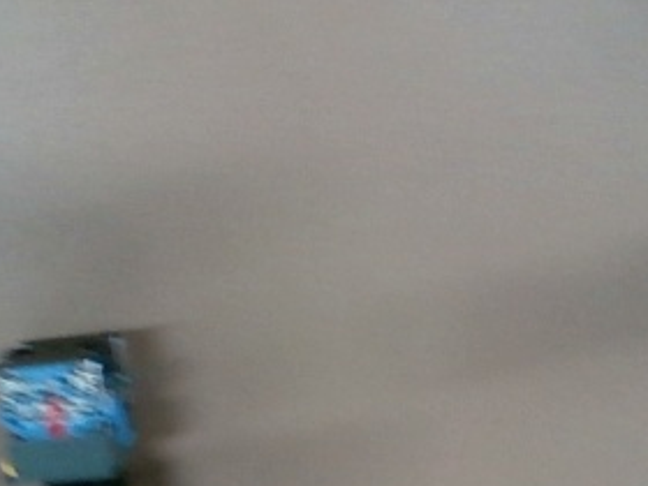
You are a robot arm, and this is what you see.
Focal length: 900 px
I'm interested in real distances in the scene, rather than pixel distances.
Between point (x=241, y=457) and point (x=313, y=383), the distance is 0.037 m.
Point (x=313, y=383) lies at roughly 0.292 m from the camera.
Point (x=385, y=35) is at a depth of 0.267 m.
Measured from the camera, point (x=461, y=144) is 0.273 m away.
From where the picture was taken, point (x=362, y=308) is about 0.286 m away.
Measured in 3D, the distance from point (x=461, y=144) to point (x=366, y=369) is 0.077 m.
